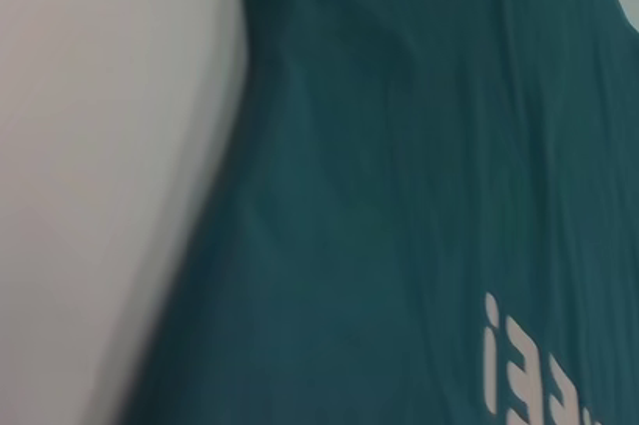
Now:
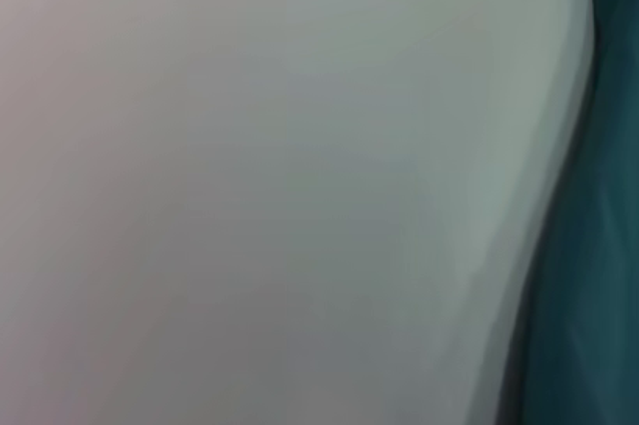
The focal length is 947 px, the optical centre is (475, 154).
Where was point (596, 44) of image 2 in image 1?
[248, 51]
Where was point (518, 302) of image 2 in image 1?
[159, 325]
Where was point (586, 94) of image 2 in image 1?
[239, 102]
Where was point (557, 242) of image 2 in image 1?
[202, 256]
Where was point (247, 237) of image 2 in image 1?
out of view
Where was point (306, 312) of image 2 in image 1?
out of view
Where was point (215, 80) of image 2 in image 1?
out of view
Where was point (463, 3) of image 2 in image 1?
[68, 16]
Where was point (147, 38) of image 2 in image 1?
out of view
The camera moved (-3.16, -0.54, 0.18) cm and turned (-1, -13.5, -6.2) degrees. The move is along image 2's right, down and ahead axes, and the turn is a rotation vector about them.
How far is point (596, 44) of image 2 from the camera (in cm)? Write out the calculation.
In image 1: (248, 51)
Lens distortion: small
With the camera's turn undone = (248, 51) rotated by (1, 13.5, 6.2) degrees = (488, 26)
Disparity in x = 488 - 596 = -108 px
Pixels from centre = 488 - 475 = 13 px
Depth = (focal length × move right - pixels from centre × move ahead) / disparity = (947 × (-3.16) - 13 × 0.18) / (-108) = (-2992.52 - 2.34) / (-108) = -2994.86 / (-108) = 27.7 cm
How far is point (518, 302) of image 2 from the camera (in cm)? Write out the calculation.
In image 1: (159, 325)
Lens distortion: small
With the camera's turn undone = (159, 325) rotated by (1, 13.5, 6.2) degrees = (378, 278)
Disparity in x = 378 - 518 = -140 px
Pixels from centre = 378 - 475 = -97 px
Depth = (focal length × move right - pixels from centre × move ahead) / disparity = (947 × (-3.16) - (-97) × 0.18) / (-140) = (-2992.52 - (-17.46)) / (-140) = -2975.06 / (-140) = 21.3 cm
